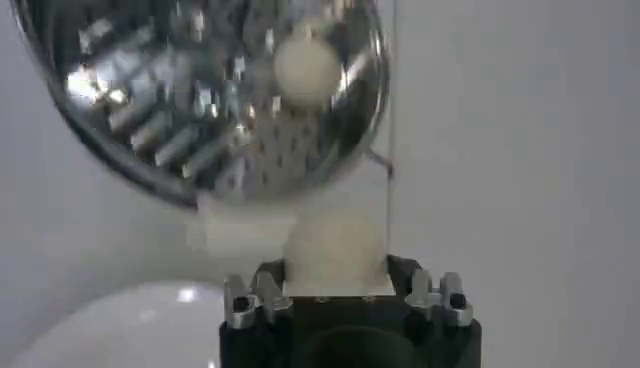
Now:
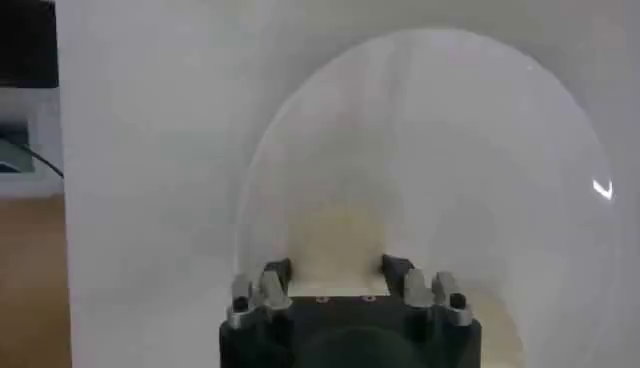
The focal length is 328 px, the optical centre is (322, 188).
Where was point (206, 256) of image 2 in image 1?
out of view
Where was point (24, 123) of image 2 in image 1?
out of view
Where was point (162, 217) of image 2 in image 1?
out of view
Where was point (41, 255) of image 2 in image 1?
out of view
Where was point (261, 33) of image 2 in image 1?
[48, 270]
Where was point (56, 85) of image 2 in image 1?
out of view
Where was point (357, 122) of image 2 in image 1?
[107, 338]
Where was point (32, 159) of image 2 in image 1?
out of view
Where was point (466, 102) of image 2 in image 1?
[196, 322]
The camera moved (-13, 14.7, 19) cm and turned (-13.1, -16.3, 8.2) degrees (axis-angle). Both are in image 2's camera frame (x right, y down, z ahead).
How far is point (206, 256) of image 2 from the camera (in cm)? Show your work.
Same point in image 1: out of view, so can't triangulate
Depth ~ 23.3 cm
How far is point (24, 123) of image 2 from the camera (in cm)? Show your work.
Same point in image 1: out of view, so can't triangulate
Depth ~ 65.3 cm
